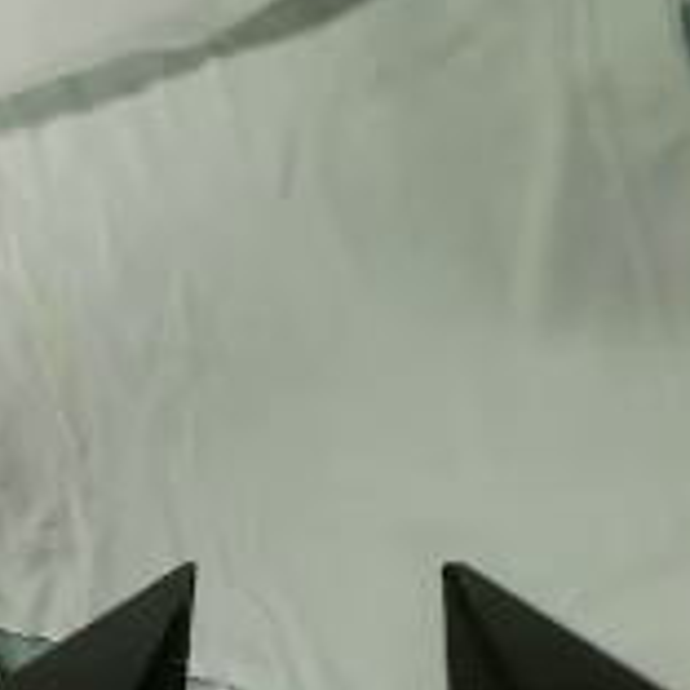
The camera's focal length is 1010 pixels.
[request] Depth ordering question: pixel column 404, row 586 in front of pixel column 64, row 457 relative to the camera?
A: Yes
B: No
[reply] A
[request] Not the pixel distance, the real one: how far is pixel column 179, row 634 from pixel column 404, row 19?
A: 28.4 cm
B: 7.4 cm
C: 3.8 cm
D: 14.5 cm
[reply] D
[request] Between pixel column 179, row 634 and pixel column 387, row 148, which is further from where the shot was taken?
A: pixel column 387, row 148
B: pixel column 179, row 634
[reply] A
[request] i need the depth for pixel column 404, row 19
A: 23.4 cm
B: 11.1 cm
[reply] A
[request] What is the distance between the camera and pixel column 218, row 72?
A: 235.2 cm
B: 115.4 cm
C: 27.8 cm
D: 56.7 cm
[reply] C
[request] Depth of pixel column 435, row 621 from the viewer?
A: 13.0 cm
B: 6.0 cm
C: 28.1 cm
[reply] C
